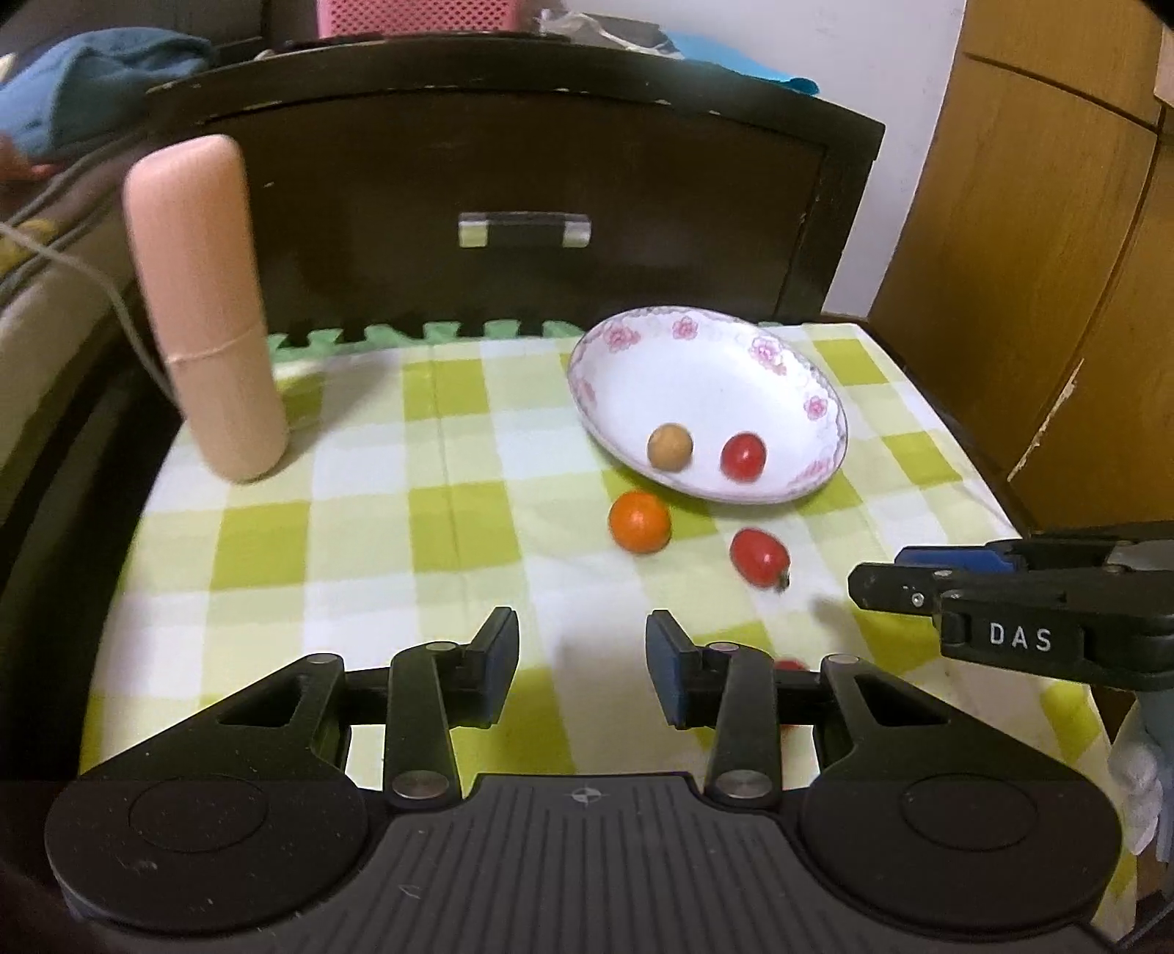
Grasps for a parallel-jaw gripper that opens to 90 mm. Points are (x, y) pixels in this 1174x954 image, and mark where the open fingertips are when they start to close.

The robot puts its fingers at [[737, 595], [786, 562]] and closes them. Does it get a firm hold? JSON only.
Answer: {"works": true}

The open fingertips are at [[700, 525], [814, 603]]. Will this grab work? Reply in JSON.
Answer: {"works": false, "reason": "blocked"}

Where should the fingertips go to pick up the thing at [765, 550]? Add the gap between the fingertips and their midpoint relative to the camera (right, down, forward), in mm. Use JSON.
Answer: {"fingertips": [[707, 574], [798, 571]], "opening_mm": 57, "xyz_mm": [91, 40, 285]}

